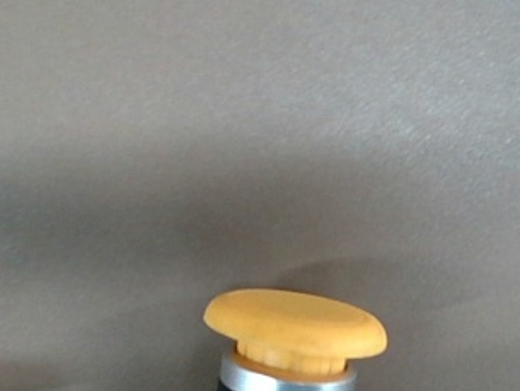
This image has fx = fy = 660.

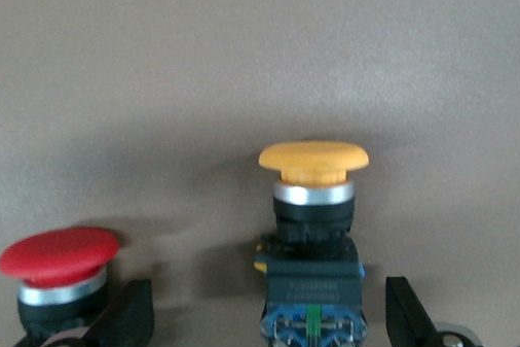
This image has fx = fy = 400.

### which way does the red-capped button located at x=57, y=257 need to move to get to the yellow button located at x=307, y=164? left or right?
right

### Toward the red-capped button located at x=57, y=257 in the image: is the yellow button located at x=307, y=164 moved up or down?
down

